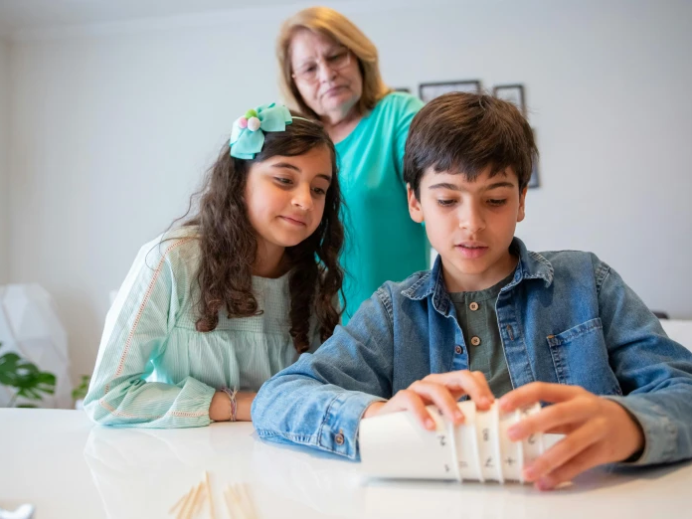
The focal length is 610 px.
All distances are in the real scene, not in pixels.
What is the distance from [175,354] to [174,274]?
17cm

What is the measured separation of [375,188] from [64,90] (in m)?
3.00

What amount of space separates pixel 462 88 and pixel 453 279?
251 cm

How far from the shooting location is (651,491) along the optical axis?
0.64 metres

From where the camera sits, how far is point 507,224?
3.29 feet

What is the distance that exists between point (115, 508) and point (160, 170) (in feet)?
10.9

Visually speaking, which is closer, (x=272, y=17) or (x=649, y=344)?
(x=649, y=344)

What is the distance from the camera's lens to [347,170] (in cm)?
177

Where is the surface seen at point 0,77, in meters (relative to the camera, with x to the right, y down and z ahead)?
(-2.19, -1.16, 3.84)

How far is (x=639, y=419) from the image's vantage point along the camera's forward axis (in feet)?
2.25

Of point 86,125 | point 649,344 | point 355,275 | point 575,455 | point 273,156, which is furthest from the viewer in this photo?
point 86,125

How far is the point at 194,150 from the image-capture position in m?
3.73

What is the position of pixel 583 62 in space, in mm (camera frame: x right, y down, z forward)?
(1259, -1049, 3293)

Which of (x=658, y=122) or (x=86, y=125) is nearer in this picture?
(x=658, y=122)

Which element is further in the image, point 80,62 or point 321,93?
point 80,62

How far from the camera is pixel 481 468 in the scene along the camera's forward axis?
0.65 metres

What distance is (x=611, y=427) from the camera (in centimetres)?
67

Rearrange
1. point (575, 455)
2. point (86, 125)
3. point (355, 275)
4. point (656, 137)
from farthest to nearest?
point (86, 125)
point (656, 137)
point (355, 275)
point (575, 455)

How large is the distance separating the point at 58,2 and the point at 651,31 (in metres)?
3.29

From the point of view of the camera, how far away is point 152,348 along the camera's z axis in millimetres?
1200

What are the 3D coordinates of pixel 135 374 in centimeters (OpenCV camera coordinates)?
(-40, 22, 115)

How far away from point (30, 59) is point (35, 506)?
3.99m

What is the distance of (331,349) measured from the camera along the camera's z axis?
973 mm
